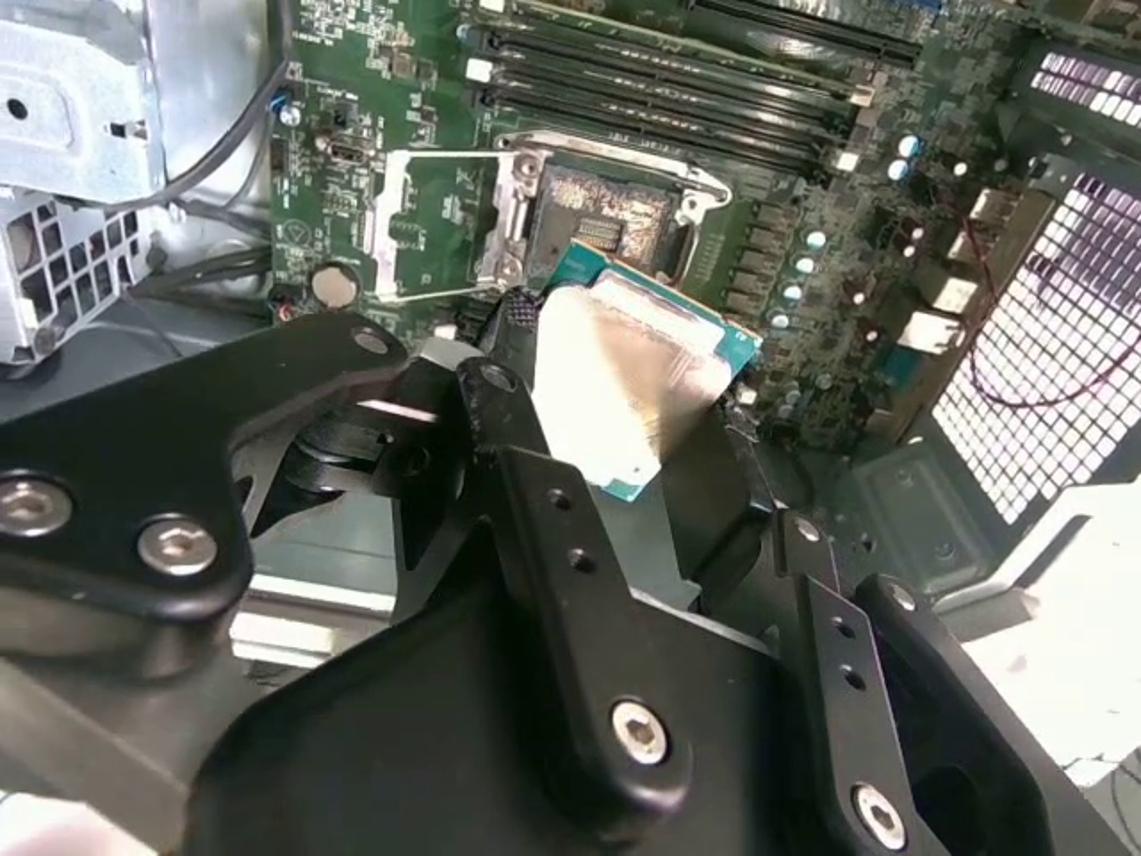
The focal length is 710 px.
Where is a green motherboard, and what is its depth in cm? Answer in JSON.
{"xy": [826, 138], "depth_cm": 28.2}
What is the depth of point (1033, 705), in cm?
27.0
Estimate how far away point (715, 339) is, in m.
0.14
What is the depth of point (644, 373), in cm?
14.4
